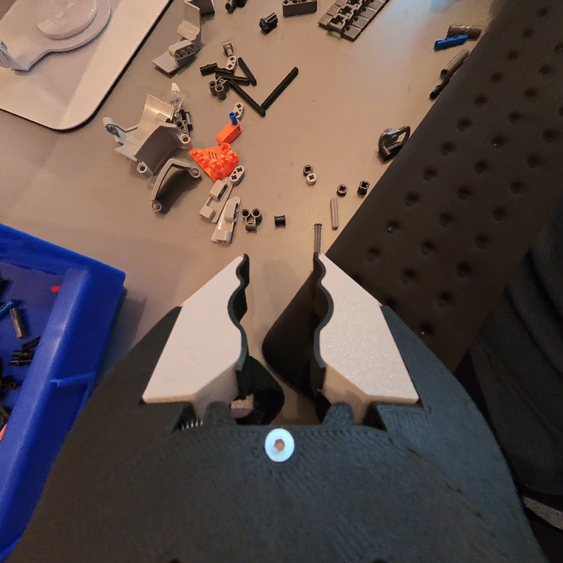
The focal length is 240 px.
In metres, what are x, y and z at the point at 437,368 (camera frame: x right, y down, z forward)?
(0.046, 0.026, 0.069)

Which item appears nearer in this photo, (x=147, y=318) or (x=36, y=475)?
(x=36, y=475)

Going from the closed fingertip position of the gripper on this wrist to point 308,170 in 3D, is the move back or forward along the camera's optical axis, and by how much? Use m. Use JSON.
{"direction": "forward", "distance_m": 0.032}

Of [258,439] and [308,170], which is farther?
[308,170]

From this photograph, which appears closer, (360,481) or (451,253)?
(360,481)

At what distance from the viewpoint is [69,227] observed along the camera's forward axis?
0.194 meters

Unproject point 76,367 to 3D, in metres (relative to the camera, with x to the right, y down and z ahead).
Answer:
(-0.111, 0.047, 0.128)

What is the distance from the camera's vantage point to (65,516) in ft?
0.141

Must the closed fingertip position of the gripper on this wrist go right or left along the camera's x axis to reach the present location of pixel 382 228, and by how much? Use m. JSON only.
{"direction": "right", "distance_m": 0.063}

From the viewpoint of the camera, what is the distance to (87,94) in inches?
8.56

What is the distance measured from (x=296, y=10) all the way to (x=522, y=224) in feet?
0.852

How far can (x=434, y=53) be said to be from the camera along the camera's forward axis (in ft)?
0.640

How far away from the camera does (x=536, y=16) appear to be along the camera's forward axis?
0.168m

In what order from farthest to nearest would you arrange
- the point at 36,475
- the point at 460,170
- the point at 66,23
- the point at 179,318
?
the point at 66,23
the point at 460,170
the point at 36,475
the point at 179,318

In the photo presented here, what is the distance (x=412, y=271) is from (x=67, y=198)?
27.4cm

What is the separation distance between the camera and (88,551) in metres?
0.037

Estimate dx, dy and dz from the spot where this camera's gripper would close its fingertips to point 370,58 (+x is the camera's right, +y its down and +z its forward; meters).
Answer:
(0.076, -0.174, 0.049)

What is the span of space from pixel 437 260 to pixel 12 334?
11.86 inches

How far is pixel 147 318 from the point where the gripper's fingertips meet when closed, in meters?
0.109

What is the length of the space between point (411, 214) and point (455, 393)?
0.383 feet

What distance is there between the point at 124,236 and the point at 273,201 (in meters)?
0.121

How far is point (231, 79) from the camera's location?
0.206m

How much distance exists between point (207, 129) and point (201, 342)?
19.9cm

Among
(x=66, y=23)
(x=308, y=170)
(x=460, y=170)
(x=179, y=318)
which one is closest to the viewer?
(x=179, y=318)

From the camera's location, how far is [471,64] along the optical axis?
170mm

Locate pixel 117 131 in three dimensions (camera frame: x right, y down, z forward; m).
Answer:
(-0.130, -0.119, 0.188)

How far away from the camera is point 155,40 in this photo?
0.228 m
